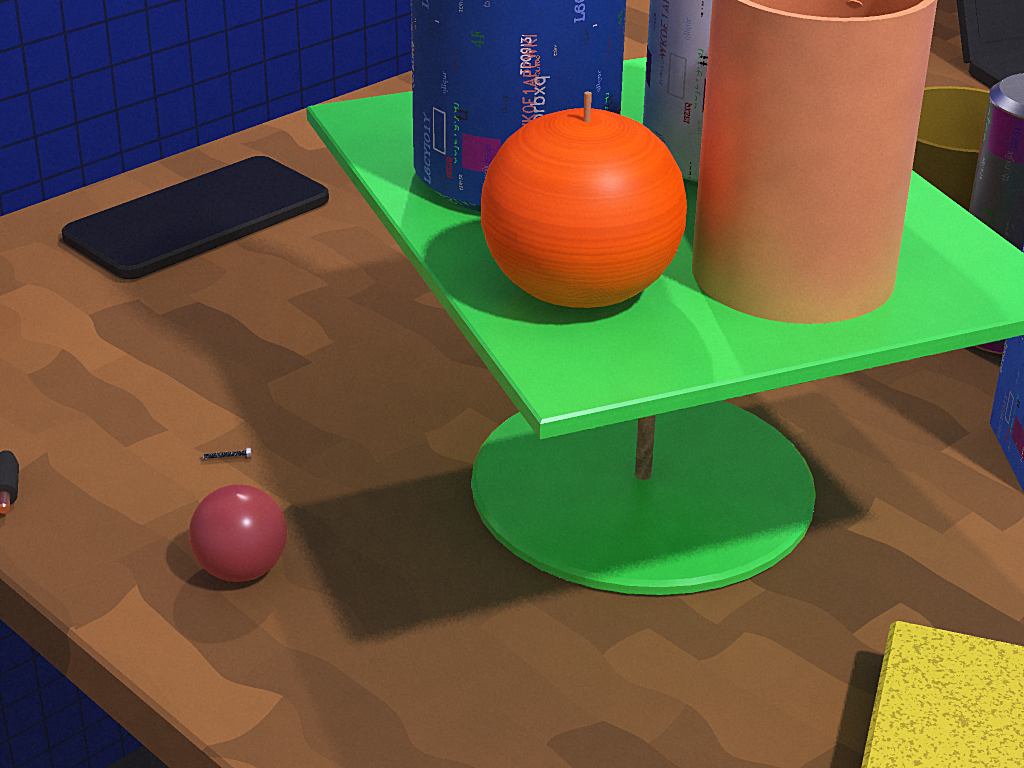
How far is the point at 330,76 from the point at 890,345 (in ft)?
2.89

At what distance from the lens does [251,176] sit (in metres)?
1.03

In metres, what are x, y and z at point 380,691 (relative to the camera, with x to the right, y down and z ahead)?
(-0.050, 0.117, 0.674)

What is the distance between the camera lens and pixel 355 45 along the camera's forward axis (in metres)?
1.42

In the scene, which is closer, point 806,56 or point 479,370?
point 806,56

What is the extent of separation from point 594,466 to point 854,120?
0.823ft

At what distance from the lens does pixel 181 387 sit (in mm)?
853

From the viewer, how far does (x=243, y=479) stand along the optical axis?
0.79 metres

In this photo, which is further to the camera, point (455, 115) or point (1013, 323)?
point (455, 115)

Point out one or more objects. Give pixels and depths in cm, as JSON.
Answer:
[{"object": "bolt", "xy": [228, 454], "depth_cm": 80.1}, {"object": "phone", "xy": [193, 216], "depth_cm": 98.6}]

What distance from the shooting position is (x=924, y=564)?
0.74 meters

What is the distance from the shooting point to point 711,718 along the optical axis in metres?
0.66

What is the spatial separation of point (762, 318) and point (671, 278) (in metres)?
0.04

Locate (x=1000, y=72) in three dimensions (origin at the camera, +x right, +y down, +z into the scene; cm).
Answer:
(32.3, -20.6, 116.8)

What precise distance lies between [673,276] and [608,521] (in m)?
0.14

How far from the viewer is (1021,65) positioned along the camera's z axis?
1179 mm

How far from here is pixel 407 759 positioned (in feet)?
2.11

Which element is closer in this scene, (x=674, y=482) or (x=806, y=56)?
(x=806, y=56)
